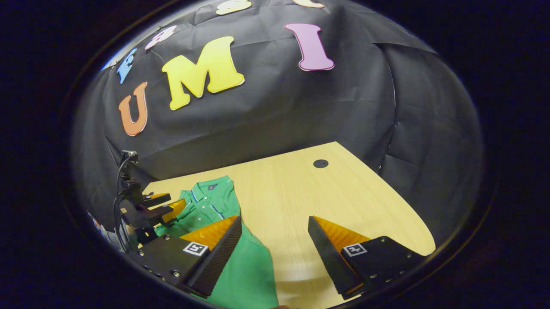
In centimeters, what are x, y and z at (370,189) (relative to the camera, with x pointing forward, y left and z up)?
(30.4, -25.7, -9.8)

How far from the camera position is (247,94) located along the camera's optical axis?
461mm

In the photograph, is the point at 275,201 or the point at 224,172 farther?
the point at 224,172

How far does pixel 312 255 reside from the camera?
200mm

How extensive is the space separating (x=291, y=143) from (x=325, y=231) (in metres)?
0.505

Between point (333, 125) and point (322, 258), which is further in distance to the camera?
point (333, 125)

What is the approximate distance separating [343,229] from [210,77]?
62.4 centimetres

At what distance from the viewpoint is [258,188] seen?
425mm

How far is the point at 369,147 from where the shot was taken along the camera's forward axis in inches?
23.27

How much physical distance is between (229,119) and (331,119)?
41.7 cm

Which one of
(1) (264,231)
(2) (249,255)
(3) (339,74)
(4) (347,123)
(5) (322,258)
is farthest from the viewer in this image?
(4) (347,123)

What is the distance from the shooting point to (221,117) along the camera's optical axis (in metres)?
0.492

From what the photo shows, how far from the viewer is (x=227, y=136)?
535 mm

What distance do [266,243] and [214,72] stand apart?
65.3cm

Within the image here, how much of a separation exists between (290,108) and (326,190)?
36.3cm

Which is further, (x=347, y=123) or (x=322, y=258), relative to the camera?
(x=347, y=123)

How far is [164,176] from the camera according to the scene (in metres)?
0.599

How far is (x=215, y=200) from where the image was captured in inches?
15.55

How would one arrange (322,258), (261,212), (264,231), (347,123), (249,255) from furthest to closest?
(347,123)
(261,212)
(264,231)
(249,255)
(322,258)

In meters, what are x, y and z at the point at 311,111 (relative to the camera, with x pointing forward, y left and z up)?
(0.515, -0.144, 0.212)

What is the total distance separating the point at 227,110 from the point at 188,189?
0.408 metres

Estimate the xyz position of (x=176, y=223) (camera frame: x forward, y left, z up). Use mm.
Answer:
(314, 325, -244)

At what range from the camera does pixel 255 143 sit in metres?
0.567
